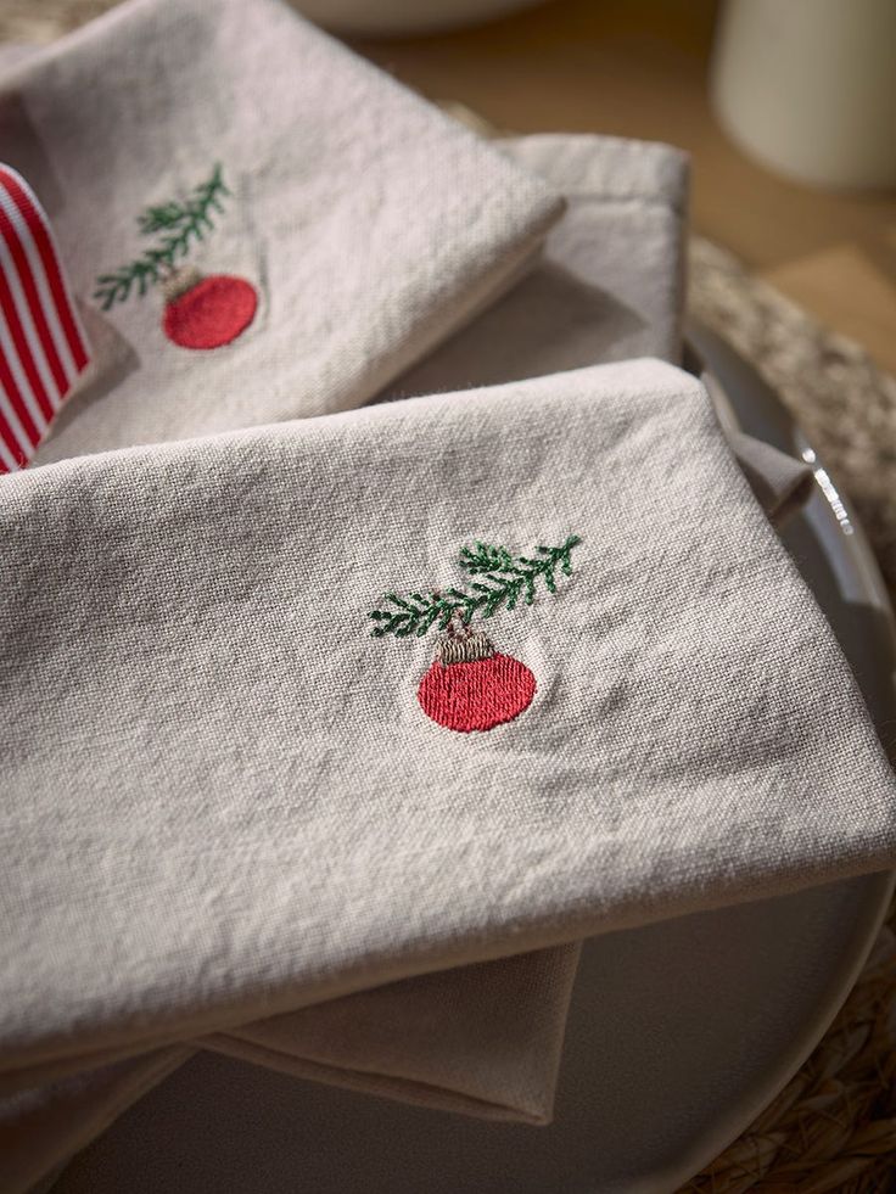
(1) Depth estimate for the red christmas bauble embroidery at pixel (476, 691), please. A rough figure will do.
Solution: 34 centimetres
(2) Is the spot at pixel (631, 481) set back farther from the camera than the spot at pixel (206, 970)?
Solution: yes
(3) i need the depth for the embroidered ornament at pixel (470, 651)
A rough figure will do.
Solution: 35 centimetres
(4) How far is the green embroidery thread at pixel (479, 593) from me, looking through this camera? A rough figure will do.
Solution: 36 centimetres
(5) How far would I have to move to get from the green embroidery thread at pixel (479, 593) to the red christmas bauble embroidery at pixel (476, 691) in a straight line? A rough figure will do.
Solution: 2 centimetres
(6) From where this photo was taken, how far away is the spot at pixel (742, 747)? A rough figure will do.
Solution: 34 centimetres
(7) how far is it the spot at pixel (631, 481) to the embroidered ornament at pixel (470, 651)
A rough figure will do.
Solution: 5 centimetres
